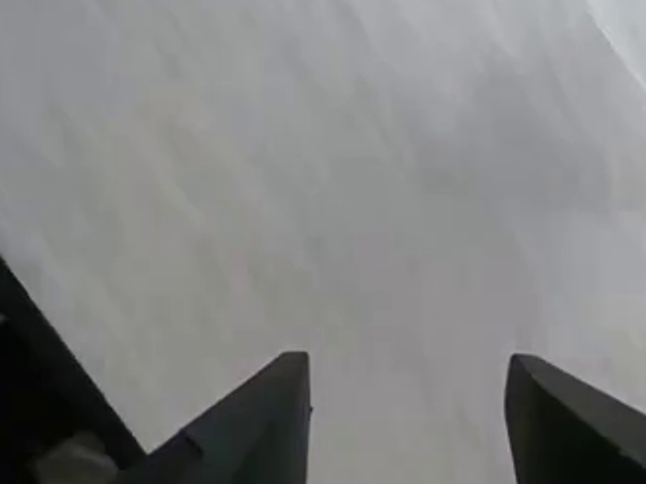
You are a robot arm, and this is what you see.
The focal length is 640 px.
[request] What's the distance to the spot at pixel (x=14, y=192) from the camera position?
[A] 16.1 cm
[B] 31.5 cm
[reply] [B]
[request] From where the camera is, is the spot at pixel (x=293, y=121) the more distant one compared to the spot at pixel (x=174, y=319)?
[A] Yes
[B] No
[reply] [B]
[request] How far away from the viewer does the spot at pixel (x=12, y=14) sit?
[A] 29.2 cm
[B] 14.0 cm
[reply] [A]
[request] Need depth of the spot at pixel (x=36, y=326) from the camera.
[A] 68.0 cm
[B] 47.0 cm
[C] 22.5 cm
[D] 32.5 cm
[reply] [D]
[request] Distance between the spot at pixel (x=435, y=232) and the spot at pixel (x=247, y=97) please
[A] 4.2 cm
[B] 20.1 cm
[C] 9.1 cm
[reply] [C]
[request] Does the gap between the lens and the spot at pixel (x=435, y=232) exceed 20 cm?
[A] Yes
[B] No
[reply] [A]
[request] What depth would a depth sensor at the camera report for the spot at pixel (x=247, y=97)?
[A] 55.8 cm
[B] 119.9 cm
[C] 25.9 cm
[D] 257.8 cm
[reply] [C]
